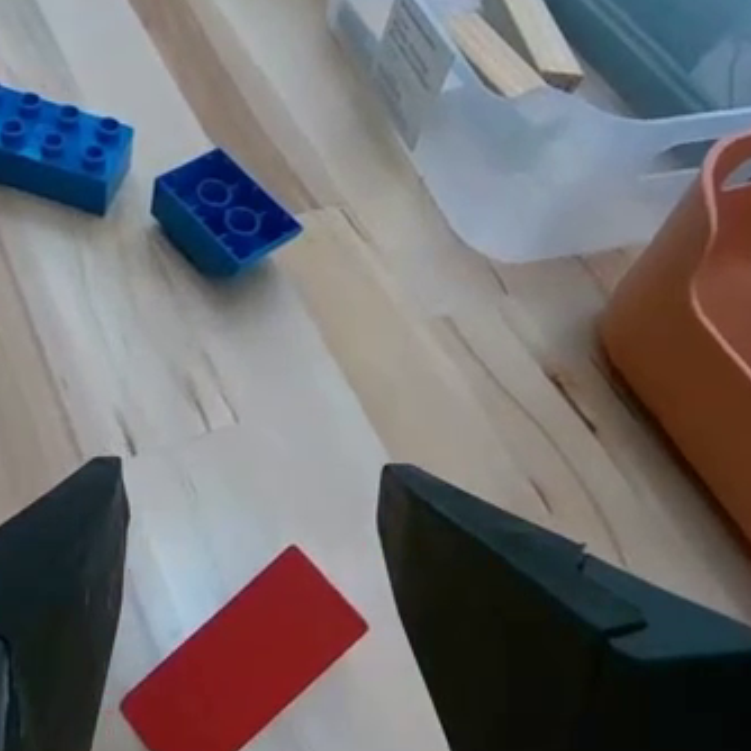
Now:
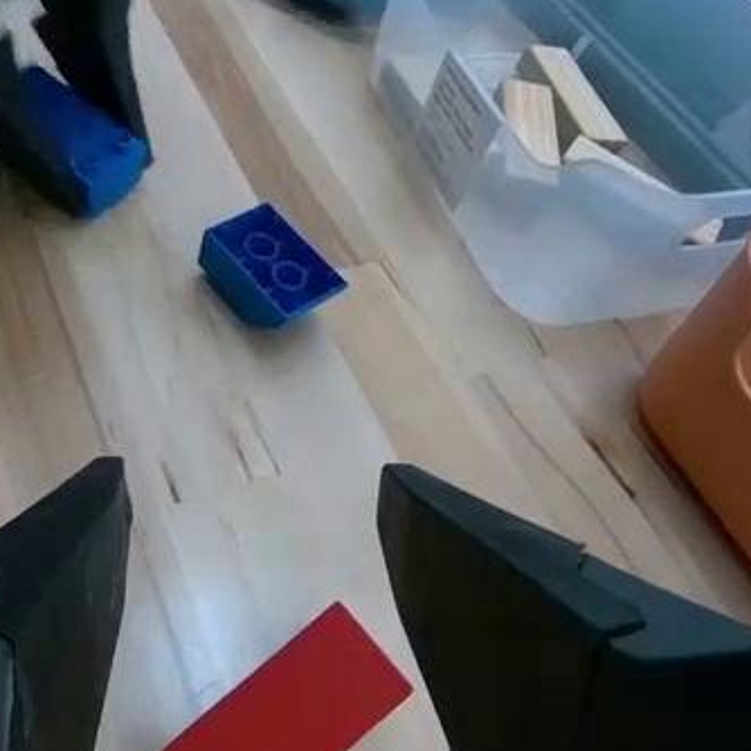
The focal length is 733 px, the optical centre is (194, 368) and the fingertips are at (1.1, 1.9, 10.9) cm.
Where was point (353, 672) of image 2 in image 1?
[309, 614]
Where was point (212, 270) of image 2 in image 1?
[164, 219]
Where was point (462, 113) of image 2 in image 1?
[417, 49]
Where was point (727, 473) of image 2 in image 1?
[685, 402]
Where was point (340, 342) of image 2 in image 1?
[299, 287]
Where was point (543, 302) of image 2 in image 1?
[503, 239]
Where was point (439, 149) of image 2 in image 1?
[396, 87]
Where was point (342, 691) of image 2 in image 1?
[299, 632]
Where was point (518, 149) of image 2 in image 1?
[474, 85]
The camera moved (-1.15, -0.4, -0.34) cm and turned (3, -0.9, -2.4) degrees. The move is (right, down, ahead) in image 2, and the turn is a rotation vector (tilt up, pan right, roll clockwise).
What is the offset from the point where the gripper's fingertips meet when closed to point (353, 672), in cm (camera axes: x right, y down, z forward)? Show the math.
Same point in image 1: (309, 614)
Lens distortion: small
Without the rotation = (309, 614) rotated by (-3, 0.9, 2.4) degrees = (312, 663)
Shift in x = 312 − 353 = -41 px
Pixels from centre = 312 − 194 = 118 px
Depth = (focal length × move right − pixels from centre × move ahead) / shift = (733 × (-1.15) − 118 × (-0.34)) / (-41) = (-842.95 − (-40.12)) / (-41) = -802.83 / (-41) = 19.6 cm
Right of the camera = (x − centre x) × depth / focal length = (353 − 194) × 19.6 / 733 = 4.3 cm
Down from the camera = (y − centre y) × depth / focal length = (672 − 368) × 19.6 / 733 = 8.1 cm
Offset = (right, down, depth) − fingertips = (4.3, 8.1, 19.6) − (1.1, 1.9, 10.9) = (3.2, 6.2, 8.7) cm
Would closing now pinch that exact spot? no
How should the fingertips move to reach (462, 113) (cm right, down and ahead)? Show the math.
Same point in image 1: (417, 49)
Lens distortion: small
Without the rotation = (417, 49) rotated by (-3, 0.9, 2.4) degrees = (437, 102)
Shift in x = 437 − 462 = -25 px
Pixels from centre = 437 − 194 = 243 px
Depth = (focal length × move right − pixels from centre × move ahead) / shift = (733 × (-1.15) − 243 × (-0.34)) / (-25) = (-842.95 − (-82.62)) / (-25) = -760.33 / (-25) = 30.4 cm
Right of the camera ≈ 11.2 cm
Down from the camera ≈ -10.7 cm
Offset = (right, down, depth) − fingertips = (11.2, -10.7, 30.4) − (1.1, 1.9, 10.9) = (10.1, -12.6, 19.5) cm
Would closing now pinch that exact spot? no
